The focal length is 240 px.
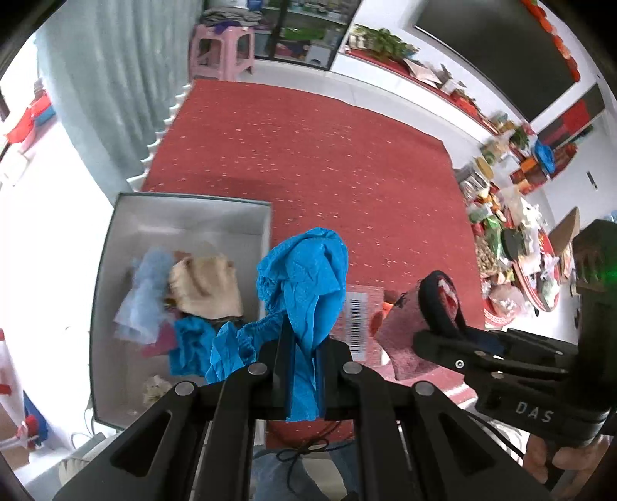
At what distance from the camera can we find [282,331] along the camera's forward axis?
0.315 feet

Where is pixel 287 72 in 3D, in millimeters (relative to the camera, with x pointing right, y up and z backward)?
(-115, 1416, -1339)

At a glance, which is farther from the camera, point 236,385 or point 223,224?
point 223,224

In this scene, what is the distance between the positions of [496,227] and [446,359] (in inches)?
33.72

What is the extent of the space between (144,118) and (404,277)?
3.749 feet

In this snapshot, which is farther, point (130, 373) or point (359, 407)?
point (130, 373)

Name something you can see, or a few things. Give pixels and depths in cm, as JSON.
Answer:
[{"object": "crumpled blue disposable cover", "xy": [304, 278], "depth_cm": 8.9}, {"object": "red bench", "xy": [328, 153], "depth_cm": 43.1}, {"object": "grey box", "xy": [185, 215], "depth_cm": 28.9}]

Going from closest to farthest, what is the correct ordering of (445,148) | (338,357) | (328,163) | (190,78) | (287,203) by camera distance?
(338,357)
(287,203)
(328,163)
(445,148)
(190,78)

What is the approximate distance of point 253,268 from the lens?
12.79 inches

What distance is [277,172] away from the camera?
0.39 m

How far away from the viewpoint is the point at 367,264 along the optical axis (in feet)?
1.24

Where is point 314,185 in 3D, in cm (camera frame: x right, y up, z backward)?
(2.1, 13.6, -39.8)

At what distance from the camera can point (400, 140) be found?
51.7 centimetres

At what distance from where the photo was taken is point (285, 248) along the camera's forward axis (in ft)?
0.31

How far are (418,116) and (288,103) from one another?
177.7cm

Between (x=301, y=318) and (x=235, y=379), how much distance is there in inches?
1.39

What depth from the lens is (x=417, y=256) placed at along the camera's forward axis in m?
0.41

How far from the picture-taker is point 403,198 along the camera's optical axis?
1.475 ft
